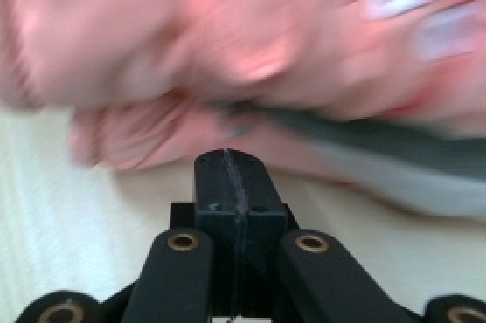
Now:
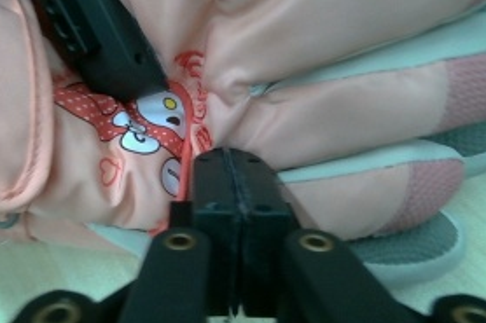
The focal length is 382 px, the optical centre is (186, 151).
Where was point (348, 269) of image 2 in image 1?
on the gripper
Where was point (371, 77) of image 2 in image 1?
out of view
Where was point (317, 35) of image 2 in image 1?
out of view
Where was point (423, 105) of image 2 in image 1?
out of view
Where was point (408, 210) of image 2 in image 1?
out of view
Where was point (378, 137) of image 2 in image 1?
out of view
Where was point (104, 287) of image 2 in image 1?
hidden
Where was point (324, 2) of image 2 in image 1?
out of view
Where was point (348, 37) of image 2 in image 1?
out of view
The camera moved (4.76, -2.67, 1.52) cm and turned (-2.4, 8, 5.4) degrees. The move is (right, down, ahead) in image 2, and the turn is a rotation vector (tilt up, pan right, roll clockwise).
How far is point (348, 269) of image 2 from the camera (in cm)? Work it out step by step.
Same point in image 1: it moves with the camera, so can't triangulate
Depth ~ 5.8 cm
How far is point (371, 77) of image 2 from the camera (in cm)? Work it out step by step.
Same point in image 1: out of view, so can't triangulate
Depth ~ 8.3 cm
